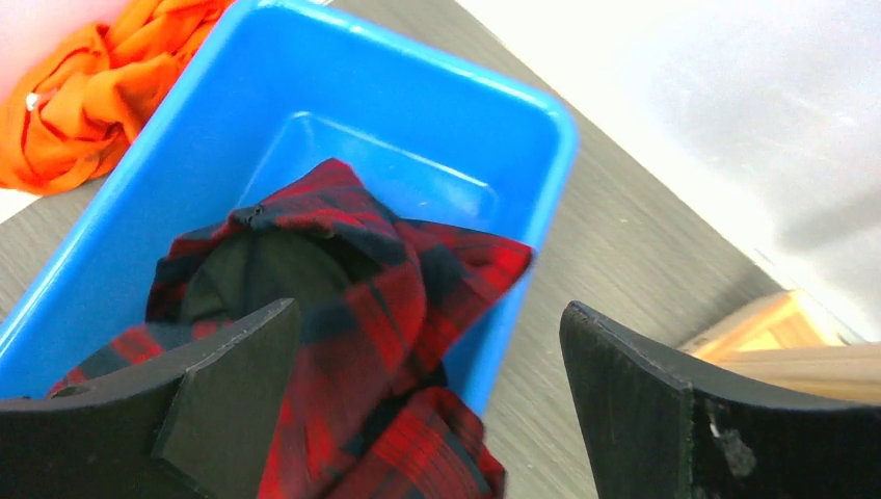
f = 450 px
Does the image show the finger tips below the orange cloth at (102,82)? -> Yes.
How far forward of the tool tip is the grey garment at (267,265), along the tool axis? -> ~8 cm.
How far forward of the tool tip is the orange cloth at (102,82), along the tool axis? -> ~26 cm.
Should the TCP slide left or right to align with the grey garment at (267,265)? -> Left.
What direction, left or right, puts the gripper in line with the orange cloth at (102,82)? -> Left.
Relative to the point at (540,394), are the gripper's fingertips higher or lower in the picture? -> Higher.
